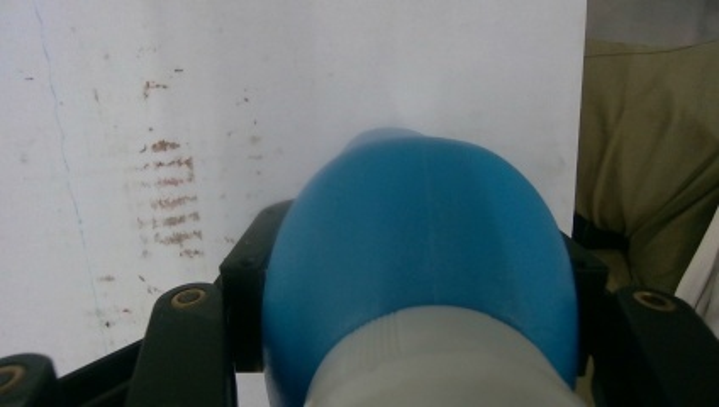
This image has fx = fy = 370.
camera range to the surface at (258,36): 8 in
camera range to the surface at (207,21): 8 in
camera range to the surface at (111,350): 9 in
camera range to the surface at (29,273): 9 in
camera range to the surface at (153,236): 8 in
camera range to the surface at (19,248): 9 in
